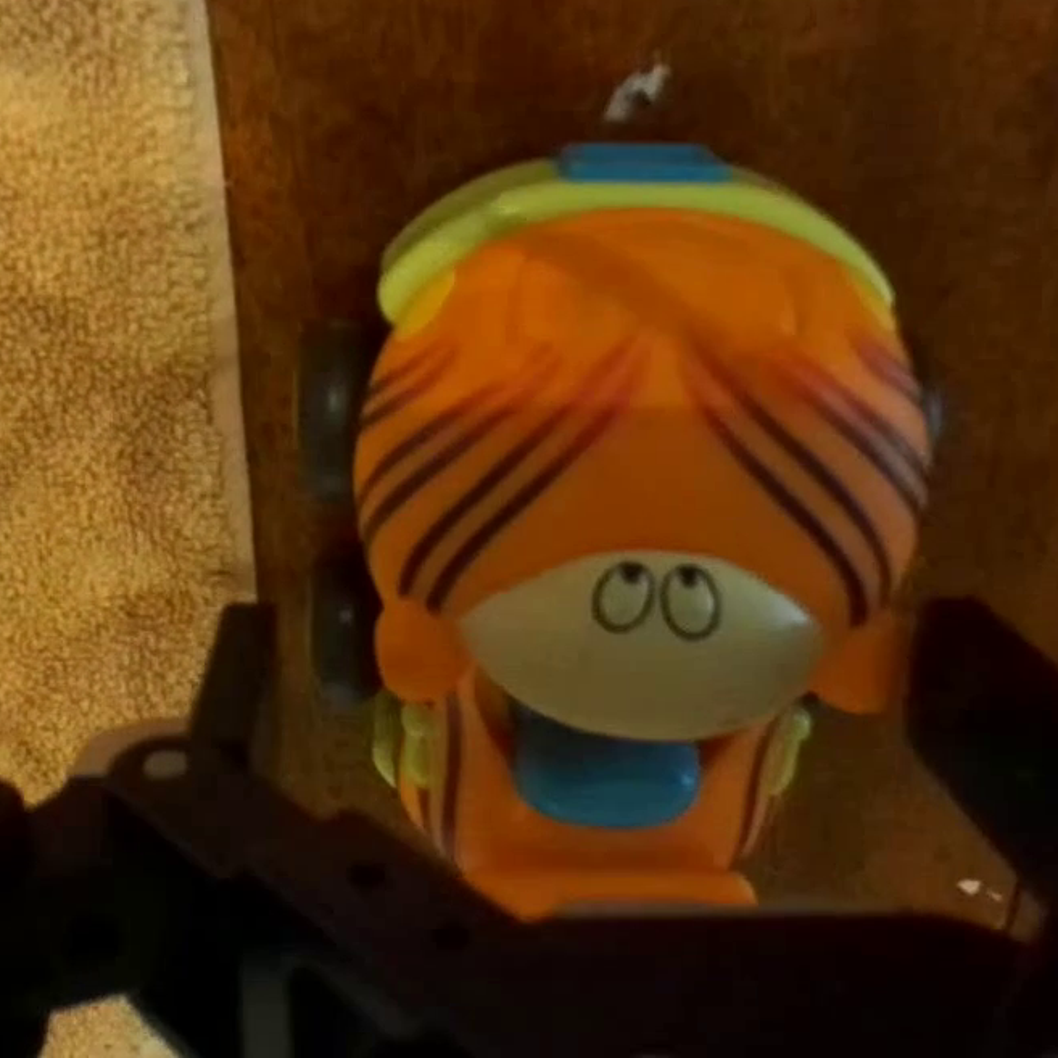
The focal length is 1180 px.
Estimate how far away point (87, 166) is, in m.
0.180
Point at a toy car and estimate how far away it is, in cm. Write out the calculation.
Pixel: (619, 443)
Edges: (360, 540), (918, 514)
Size in pixels = √((918 − 360)² + (540 − 514)²) = 559 px
Real size ≈ 7.2 cm
Depth = focal length × real size ÷ size in pixels = 1180 × 7.2 ÷ 559 = 15.2 cm
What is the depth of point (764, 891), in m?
0.271
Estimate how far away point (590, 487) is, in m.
0.146
